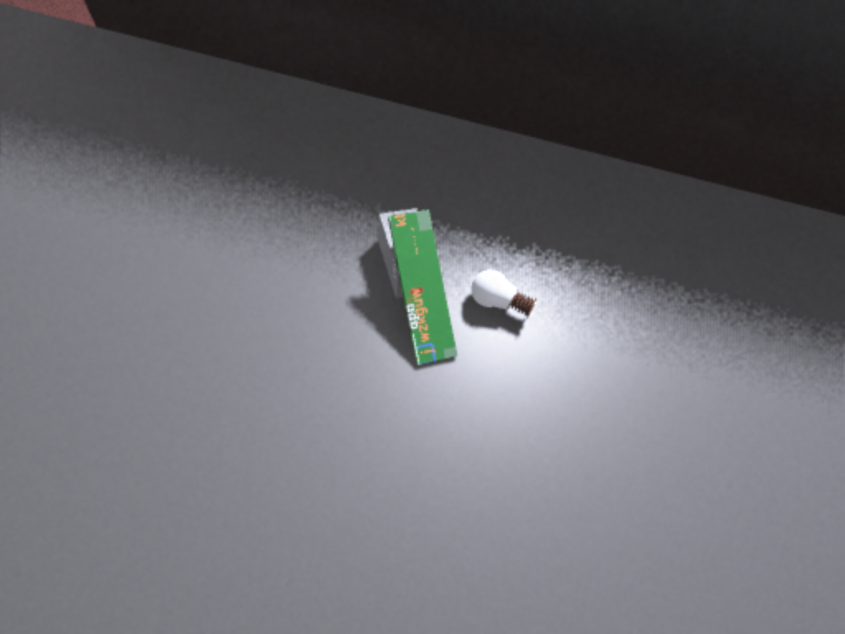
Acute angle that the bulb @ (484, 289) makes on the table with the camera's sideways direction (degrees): 26°
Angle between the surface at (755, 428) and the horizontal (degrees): 0°
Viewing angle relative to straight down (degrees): 31°
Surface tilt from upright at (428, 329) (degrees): 62°
